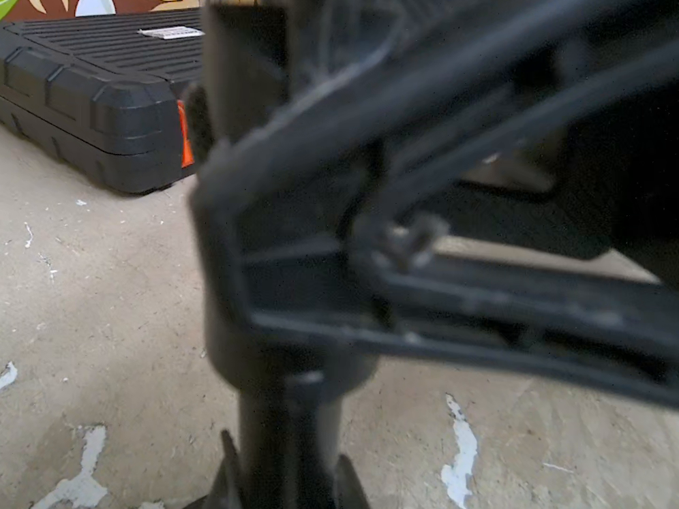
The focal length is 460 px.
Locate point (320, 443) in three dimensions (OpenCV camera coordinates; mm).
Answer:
(-3, 24, 65)

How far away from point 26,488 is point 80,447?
0.071ft

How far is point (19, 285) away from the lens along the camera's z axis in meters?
0.246

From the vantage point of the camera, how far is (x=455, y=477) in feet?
0.668

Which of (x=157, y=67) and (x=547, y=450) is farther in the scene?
(x=157, y=67)

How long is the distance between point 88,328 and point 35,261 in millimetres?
70

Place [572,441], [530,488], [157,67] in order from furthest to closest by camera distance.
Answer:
[157,67] → [572,441] → [530,488]

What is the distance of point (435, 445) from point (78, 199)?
0.286m

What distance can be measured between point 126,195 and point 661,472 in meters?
0.351

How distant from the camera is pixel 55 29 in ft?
1.348

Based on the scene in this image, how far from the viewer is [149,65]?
35.1 centimetres

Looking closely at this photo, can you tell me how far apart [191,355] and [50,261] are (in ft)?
0.386

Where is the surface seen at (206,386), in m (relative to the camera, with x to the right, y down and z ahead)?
(-0.064, 0.058, 0.215)

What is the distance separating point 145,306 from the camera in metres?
0.249

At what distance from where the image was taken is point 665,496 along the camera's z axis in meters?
0.216

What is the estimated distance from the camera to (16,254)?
0.871 feet

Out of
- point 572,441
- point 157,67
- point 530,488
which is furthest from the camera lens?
point 157,67

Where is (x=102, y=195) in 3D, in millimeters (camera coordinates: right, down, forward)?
(-182, -43, 332)

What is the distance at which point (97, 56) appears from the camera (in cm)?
35.3

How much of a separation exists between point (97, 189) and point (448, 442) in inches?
11.59

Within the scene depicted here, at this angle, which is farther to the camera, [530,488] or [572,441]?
[572,441]

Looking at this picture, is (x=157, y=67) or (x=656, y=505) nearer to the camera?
(x=656, y=505)

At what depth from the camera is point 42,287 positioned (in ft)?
0.811
